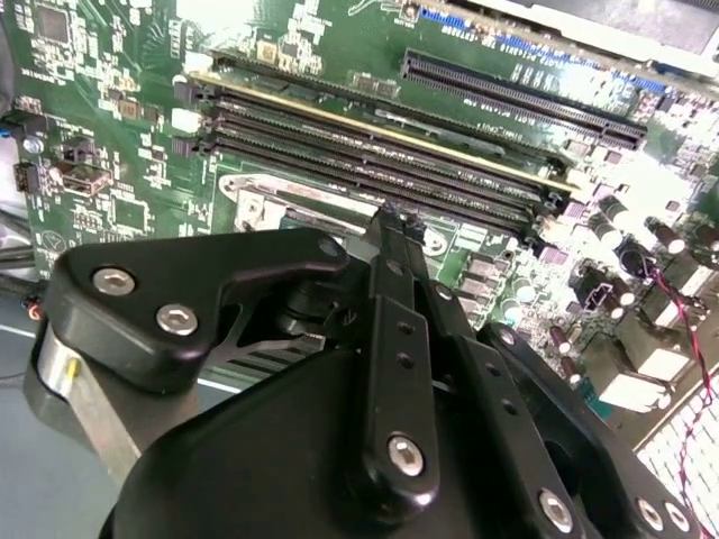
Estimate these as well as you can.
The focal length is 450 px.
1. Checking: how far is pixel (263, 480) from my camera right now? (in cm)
Roughly 6cm
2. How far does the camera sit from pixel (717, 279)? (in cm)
Roughly 18cm
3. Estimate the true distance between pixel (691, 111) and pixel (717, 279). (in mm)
Roughly 67mm
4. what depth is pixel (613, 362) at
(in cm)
Roughly 20cm
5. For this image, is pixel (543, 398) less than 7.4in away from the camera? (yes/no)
Yes
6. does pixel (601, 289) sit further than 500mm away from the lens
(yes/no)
No
